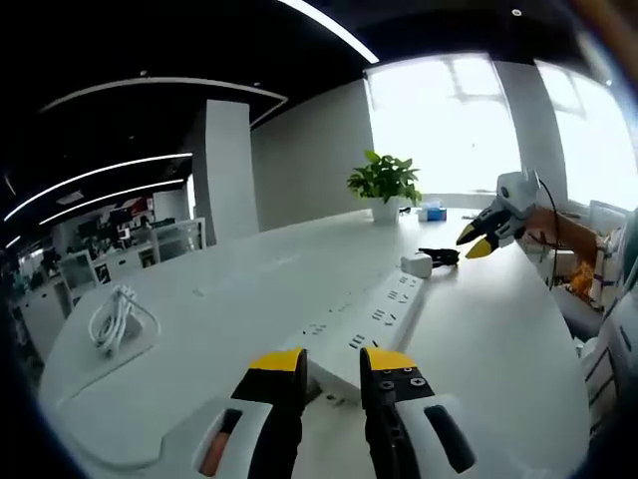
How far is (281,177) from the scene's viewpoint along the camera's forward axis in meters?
3.231

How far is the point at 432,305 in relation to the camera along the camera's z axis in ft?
0.811

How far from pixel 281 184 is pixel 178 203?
10.861 feet

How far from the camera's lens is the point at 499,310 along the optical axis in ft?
0.649

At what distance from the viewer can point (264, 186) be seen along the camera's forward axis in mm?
3510

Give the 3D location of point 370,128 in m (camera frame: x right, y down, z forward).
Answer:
(0.516, -1.454, 2.216)

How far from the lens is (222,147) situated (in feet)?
7.672

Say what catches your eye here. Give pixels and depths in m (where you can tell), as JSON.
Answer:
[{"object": "white charger", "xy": [417, 263], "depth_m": 0.329}, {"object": "white counter", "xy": [517, 338]}, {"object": "coiled white cable", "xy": [115, 322]}, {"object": "white power strip", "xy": [374, 325], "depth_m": 0.182}]

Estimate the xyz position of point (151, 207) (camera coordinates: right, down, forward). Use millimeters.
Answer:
(-4330, -1016, 3727)

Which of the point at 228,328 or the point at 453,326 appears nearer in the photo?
the point at 453,326

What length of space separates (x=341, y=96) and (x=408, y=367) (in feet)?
10.004

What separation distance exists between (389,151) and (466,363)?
2468 millimetres

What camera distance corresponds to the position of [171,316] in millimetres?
270

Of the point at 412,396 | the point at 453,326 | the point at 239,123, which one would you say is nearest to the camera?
the point at 412,396

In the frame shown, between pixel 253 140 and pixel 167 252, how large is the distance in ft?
9.985

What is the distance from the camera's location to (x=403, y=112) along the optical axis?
1.932m

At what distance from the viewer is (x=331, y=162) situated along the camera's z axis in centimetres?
264.4

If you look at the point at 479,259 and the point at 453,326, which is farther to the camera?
the point at 479,259
